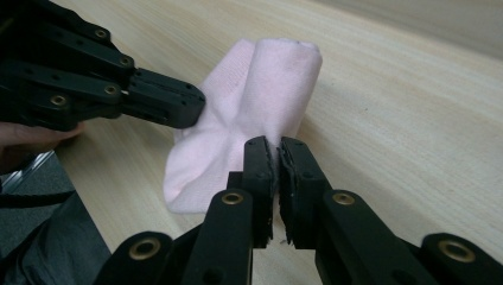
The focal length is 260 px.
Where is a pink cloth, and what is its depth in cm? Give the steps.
Position in the image: (258, 86)
Edge pixels: (192, 211), (286, 39)
Span in pixels = √((286 - 192)² + (211 - 39)²) = 196 px
Real span ≈ 7.7 cm
Depth = focal length · real span / span in pixels = 260 · 7.7 / 196 = 10.2 cm
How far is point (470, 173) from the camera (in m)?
0.117
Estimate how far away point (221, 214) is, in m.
0.063
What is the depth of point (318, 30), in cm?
17.3
